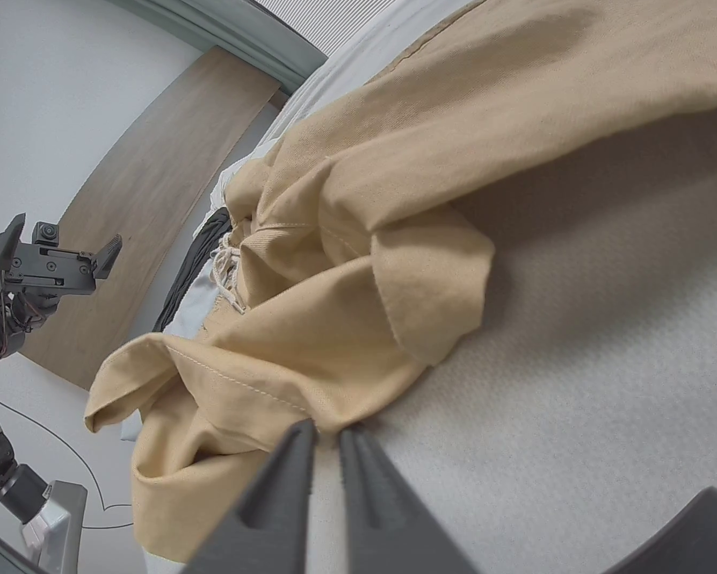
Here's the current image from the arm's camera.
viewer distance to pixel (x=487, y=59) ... 0.08 meters
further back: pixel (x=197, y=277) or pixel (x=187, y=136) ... pixel (x=187, y=136)
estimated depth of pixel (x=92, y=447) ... 0.64 meters
